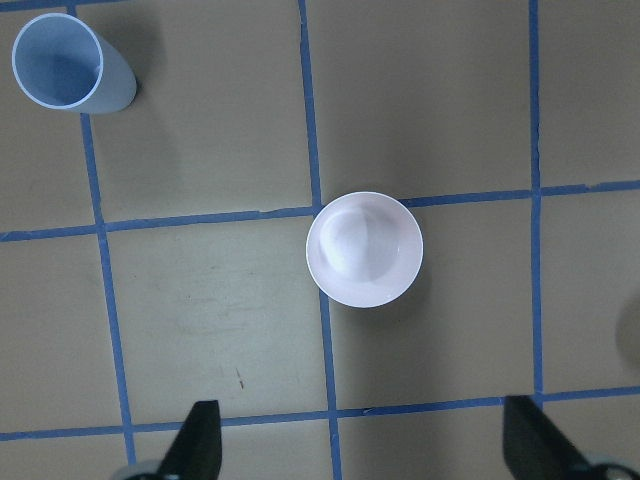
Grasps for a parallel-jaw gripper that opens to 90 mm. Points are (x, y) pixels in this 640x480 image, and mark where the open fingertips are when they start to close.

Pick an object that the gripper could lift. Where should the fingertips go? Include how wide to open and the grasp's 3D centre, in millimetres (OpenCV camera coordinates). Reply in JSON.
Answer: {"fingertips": [[367, 217], [382, 187]], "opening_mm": 36, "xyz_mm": [56, -42, 496]}

